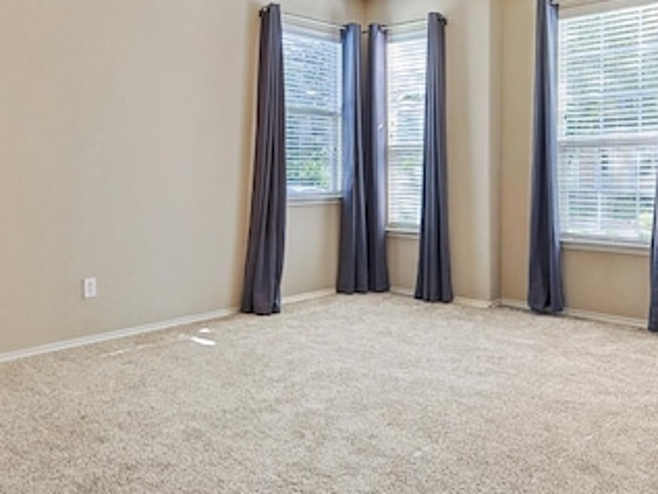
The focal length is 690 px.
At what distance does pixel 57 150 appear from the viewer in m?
4.14

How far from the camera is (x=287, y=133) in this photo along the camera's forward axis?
5465 millimetres

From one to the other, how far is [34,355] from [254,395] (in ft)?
5.01

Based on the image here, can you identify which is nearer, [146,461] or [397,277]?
[146,461]

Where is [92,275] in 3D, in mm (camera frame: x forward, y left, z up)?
(4392, 1475, -164)

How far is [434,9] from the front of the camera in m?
5.59

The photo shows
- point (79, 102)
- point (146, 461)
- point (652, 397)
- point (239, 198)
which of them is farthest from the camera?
point (239, 198)

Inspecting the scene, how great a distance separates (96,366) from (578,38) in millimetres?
3935

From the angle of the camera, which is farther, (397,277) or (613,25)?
(397,277)

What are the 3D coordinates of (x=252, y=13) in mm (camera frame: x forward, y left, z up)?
(5122, 580, 1775)

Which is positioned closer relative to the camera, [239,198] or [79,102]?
[79,102]

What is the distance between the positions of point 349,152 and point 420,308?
1462mm

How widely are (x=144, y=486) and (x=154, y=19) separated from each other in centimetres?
317

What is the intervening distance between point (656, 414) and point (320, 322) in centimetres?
236

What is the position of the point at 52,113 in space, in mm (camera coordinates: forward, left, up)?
(4101, 1640, 804)

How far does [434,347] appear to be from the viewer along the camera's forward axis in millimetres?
4245

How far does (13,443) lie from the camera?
2.84m

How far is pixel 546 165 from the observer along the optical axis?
504cm

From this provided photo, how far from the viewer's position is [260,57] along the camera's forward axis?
202 inches

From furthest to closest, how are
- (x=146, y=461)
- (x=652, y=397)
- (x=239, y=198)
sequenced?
(x=239, y=198) > (x=652, y=397) > (x=146, y=461)

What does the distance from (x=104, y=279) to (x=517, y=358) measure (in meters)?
2.58

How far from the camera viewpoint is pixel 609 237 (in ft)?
16.1

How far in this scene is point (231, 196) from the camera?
5137mm
